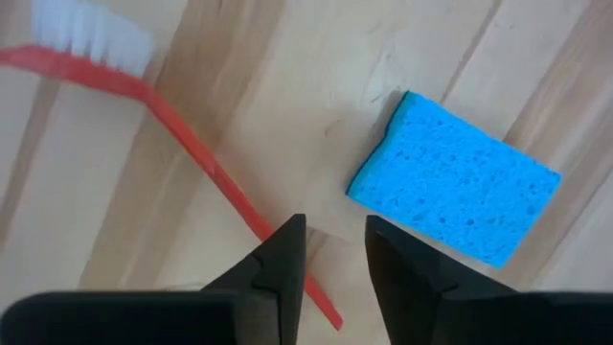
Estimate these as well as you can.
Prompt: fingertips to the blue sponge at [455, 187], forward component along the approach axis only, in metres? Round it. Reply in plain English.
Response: Along where the gripper points, the separation between its tips and the blue sponge at [455, 187] is 0.06 m.

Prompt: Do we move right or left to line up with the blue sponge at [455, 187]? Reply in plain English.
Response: The side of the gripper that the blue sponge at [455, 187] is on is the right.

